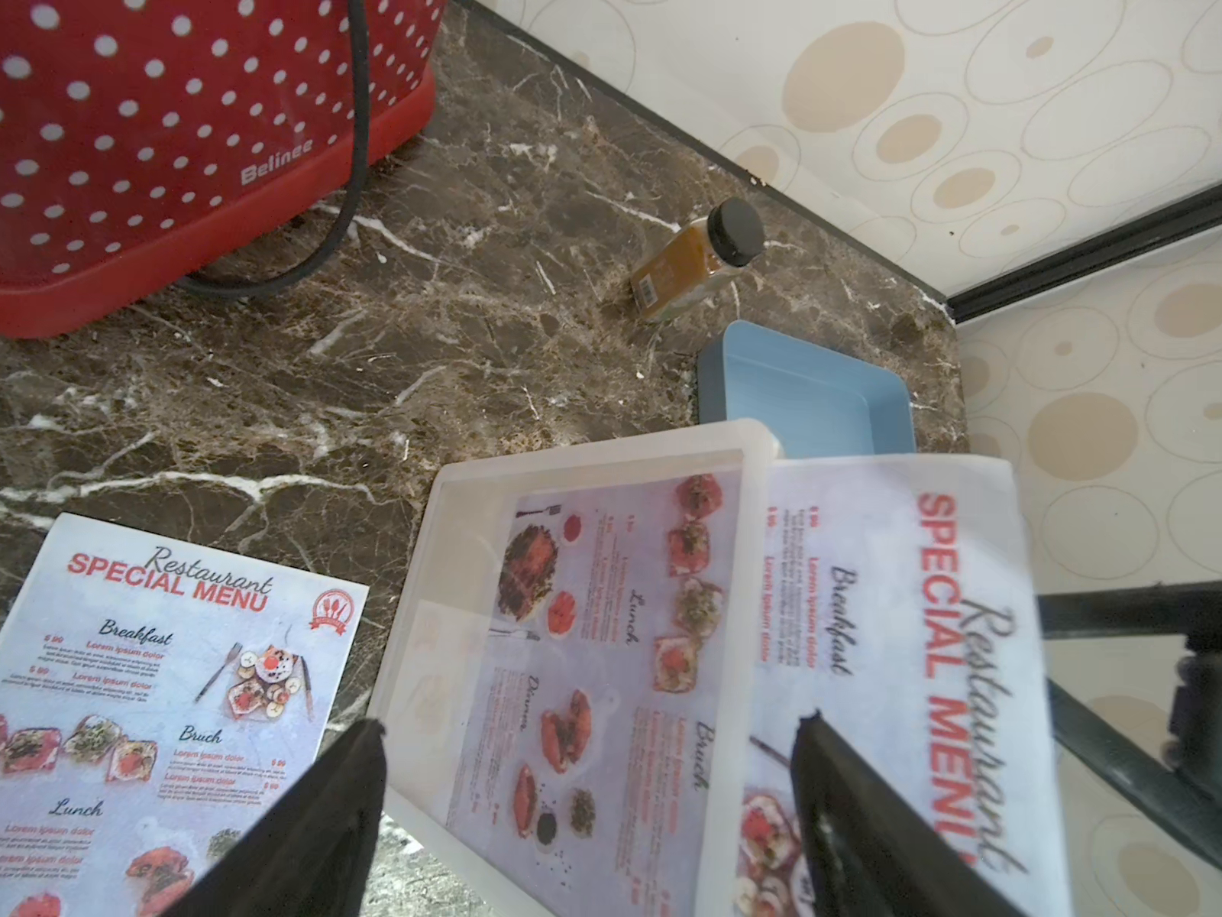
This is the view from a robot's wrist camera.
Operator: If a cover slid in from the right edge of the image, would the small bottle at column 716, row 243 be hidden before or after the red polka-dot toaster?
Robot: before
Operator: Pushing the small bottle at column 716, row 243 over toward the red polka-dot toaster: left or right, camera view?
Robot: left
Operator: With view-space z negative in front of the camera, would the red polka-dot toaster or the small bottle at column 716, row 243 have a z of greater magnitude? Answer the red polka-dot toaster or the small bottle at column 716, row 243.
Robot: the small bottle
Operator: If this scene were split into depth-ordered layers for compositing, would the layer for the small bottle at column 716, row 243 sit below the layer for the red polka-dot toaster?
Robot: yes
